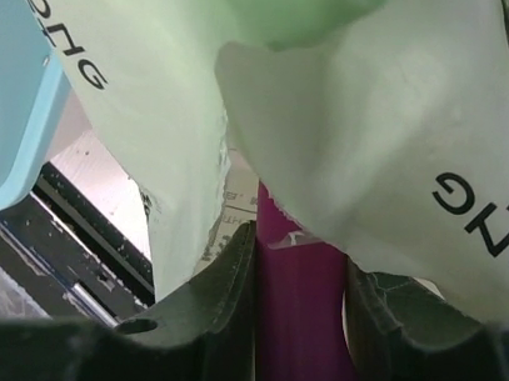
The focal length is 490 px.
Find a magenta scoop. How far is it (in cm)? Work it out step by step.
Pixel: (303, 362)
Edges: (258, 329), (343, 329)
Apparent size = 343 - 258 = 85 px
Physical size ~ 1.9 cm
Depth = focal length * physical size / apparent size = 490 * 1.9 / 85 = 11.0 cm
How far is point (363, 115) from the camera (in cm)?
9.3
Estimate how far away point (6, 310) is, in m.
0.528
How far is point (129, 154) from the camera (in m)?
0.110
